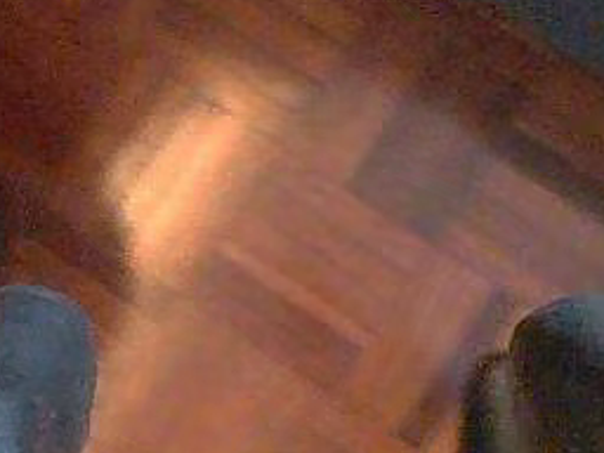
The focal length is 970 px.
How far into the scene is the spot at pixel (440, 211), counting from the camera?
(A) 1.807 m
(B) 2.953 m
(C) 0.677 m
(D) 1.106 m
(C) 0.677 m
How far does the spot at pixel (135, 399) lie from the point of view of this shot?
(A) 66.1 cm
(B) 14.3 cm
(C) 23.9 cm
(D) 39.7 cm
(A) 66.1 cm
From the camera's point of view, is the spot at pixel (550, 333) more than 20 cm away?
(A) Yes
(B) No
(B) No
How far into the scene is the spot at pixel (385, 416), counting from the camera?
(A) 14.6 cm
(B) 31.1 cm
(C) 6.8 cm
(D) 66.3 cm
(D) 66.3 cm
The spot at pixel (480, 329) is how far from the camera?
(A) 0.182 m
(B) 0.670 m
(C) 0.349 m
(B) 0.670 m
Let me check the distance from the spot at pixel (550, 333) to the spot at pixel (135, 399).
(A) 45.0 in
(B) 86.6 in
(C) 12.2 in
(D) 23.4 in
(D) 23.4 in
